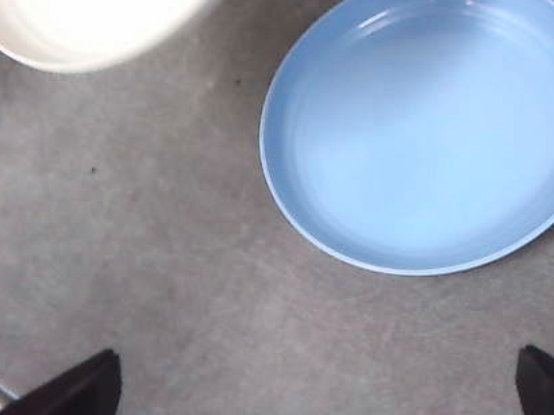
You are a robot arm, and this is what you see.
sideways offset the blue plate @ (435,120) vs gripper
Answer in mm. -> 71 mm to the right, approximately.
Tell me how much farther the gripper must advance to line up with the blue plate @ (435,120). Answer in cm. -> 26.5 cm ahead.
